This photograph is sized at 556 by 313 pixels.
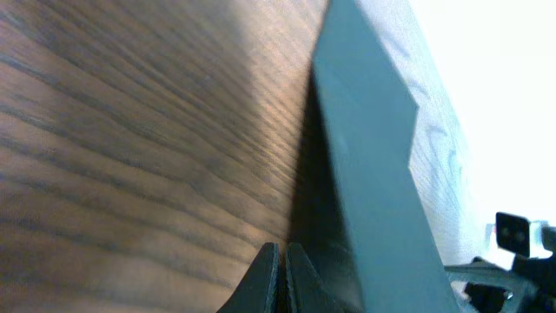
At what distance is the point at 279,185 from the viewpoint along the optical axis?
16.7cm

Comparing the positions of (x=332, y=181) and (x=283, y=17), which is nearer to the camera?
(x=283, y=17)

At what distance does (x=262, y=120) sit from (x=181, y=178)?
56 mm

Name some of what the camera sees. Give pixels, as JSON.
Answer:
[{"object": "lid", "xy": [373, 165]}]

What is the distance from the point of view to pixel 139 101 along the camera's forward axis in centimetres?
10.8

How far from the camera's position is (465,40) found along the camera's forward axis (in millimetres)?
374

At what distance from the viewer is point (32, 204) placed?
0.085m

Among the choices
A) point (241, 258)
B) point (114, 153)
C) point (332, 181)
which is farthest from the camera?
point (332, 181)

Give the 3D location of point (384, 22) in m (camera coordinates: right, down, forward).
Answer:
(0.100, -0.130, 0.270)

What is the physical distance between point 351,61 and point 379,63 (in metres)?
0.053

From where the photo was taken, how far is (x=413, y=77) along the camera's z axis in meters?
0.332

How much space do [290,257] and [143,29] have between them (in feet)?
0.326

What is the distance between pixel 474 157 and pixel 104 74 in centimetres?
75.0

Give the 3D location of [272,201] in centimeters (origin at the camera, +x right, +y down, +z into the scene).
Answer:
(-0.5, 2.6, 16.4)

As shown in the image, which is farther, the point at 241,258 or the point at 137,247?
the point at 241,258

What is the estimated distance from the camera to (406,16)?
0.311 meters

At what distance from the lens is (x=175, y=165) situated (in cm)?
11.9

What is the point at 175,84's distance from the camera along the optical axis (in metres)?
0.118
